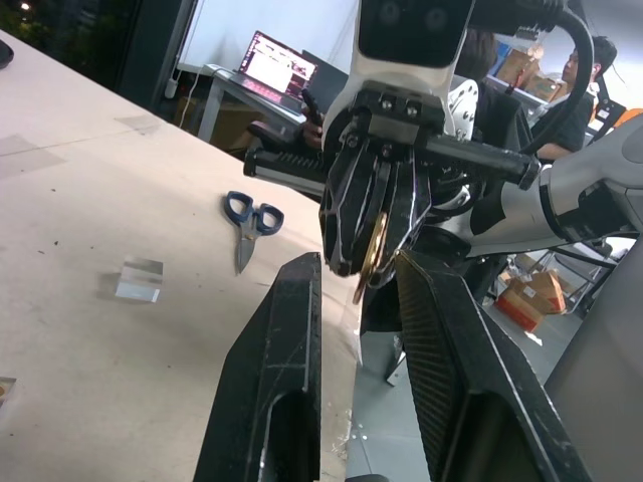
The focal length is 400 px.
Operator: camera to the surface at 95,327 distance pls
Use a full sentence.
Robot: Seen from the camera, the surface at 95,327 lies at a depth of 24 cm.
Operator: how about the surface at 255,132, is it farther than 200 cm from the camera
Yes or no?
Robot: No.
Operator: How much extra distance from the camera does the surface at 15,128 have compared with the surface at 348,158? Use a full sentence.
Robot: Measured from the camera, the surface at 15,128 sits behind the surface at 348,158 by 24 cm.
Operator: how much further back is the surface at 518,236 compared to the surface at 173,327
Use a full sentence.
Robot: The surface at 518,236 is farther from the camera than the surface at 173,327 by 4 cm.
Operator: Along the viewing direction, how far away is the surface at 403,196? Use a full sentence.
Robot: The surface at 403,196 appears at a camera distance of 12 cm.
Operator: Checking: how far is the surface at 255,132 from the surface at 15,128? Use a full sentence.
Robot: The estimated distance from the surface at 15,128 to the surface at 255,132 is 84 cm.
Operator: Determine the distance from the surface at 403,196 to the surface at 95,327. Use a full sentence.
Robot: The straight-line distance between the surface at 403,196 and the surface at 95,327 is 21 cm.
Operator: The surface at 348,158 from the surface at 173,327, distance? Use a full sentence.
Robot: A string stretched from the surface at 348,158 to the surface at 173,327 would measure 19 cm.
